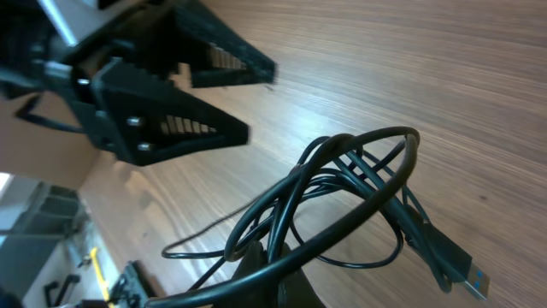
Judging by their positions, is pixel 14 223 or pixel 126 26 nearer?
pixel 126 26

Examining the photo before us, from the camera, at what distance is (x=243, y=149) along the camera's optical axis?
1.756 feet

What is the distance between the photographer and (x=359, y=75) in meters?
0.451

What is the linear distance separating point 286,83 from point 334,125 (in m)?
0.139

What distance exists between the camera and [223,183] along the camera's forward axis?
53.5 cm

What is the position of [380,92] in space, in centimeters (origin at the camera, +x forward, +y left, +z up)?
(42.2, -16.8, 9.2)

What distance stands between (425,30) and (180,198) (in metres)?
0.536

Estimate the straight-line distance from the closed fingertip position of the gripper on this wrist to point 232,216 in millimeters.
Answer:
419

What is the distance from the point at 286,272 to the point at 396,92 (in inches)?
15.90

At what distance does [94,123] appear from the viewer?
152 millimetres

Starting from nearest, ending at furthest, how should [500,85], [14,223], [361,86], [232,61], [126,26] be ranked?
1. [126,26]
2. [232,61]
3. [500,85]
4. [361,86]
5. [14,223]

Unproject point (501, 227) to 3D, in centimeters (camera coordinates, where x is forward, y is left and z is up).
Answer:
(30.2, -25.4, -8.1)

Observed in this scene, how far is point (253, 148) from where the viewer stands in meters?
0.522

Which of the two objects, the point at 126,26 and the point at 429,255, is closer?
the point at 429,255

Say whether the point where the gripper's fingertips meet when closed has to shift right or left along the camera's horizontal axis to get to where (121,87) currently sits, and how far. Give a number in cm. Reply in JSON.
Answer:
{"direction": "left", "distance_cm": 7.2}

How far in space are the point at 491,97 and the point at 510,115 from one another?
31 millimetres

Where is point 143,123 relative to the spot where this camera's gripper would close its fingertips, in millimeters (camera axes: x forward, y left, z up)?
(58, 70, 51)

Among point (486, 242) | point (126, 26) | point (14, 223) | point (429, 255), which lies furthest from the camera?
point (14, 223)

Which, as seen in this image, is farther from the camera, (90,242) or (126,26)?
(90,242)

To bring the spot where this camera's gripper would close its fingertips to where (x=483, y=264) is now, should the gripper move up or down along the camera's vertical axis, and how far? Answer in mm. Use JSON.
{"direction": "down", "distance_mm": 87}

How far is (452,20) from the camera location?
39.7 cm

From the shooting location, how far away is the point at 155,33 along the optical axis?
0.172 m

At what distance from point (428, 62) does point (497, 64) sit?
0.079m

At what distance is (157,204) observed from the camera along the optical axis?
2.039 ft

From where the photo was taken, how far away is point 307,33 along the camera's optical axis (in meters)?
0.538

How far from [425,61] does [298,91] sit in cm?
20.4

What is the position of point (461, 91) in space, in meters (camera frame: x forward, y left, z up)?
(0.364, -0.252, 0.081)
